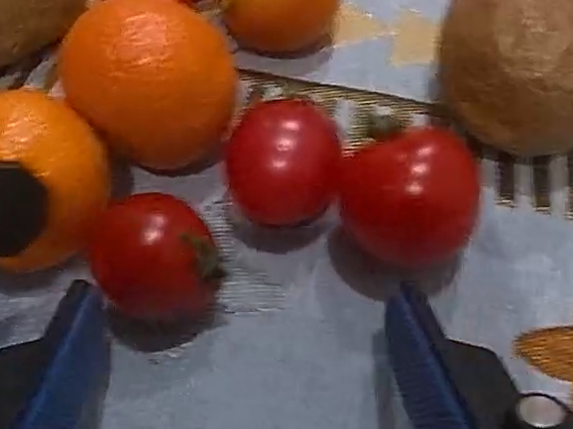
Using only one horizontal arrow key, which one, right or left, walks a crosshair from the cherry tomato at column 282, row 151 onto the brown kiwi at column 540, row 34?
right
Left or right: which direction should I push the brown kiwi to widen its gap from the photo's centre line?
right
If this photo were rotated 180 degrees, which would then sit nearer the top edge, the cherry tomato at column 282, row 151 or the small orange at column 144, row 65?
the cherry tomato
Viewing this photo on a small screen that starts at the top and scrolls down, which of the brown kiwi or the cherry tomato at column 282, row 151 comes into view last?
the cherry tomato
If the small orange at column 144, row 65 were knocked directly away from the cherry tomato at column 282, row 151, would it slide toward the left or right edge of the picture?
left
